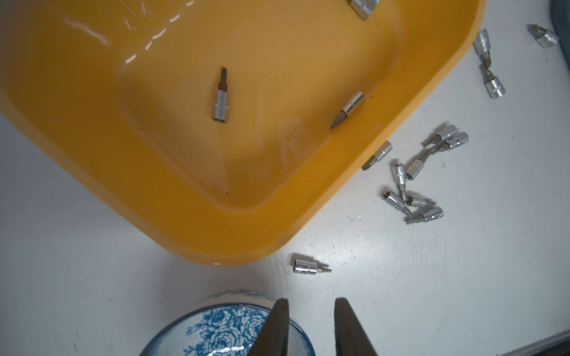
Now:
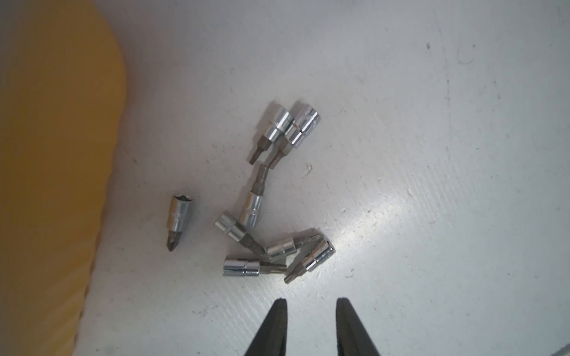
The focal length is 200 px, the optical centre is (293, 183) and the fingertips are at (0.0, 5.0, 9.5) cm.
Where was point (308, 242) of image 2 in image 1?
[429, 205]
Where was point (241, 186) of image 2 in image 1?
[411, 155]
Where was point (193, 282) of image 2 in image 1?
[360, 197]
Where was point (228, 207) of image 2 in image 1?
[403, 162]
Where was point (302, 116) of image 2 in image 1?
[459, 136]
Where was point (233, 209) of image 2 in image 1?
[405, 164]
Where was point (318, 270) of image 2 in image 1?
[430, 223]
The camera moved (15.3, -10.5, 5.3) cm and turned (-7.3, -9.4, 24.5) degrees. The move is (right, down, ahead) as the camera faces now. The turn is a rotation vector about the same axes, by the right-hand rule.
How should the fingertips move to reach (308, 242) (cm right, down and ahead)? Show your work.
In image 1: (429, 205)
Lens distortion: small
With the camera's turn undone = (429, 205) rotated by (7.3, 9.4, -24.5) degrees = (476, 106)
Parallax in x = 476 - 308 = 168 px
Pixels from centre = 476 - 293 = 183 px
Depth = (focal length * move right - pixels from centre * move ahead) / parallax = (200 * 15.3 - 183 * 5.3) / 168 = (3060 - 969.9) / 168 = 2090.1 / 168 = 12.4 cm
Right of the camera ~ 0.9 cm
Down from the camera ~ 3.4 cm
Offset = (right, down, depth) - fingertips = (0.9, 3.4, 12.4) - (0.0, 5.0, 9.5) = (0.9, -1.6, 2.9) cm
Between the fingers? no
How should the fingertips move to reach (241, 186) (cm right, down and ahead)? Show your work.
In image 1: (411, 155)
Lens distortion: small
With the camera's turn undone = (411, 155) rotated by (7.3, 9.4, -24.5) degrees = (433, 62)
Parallax in x = 433 - 241 = 192 px
Pixels from centre = 433 - 293 = 140 px
Depth = (focal length * move right - pixels from centre * move ahead) / parallax = (200 * 15.3 - 140 * 5.3) / 192 = (3060 - 742) / 192 = 2318 / 192 = 12.1 cm
Right of the camera = (x - centre x) * depth / focal length = (241 - 293) * 12.1 / 200 = -3.1 cm
Down from the camera = (y - centre y) * depth / focal length = (186 - 183) * 12.1 / 200 = 0.2 cm
Offset = (right, down, depth) - fingertips = (-3.1, 0.2, 12.1) - (0.0, 5.0, 9.5) = (-3.1, -4.8, 2.6) cm
Between the fingers? no
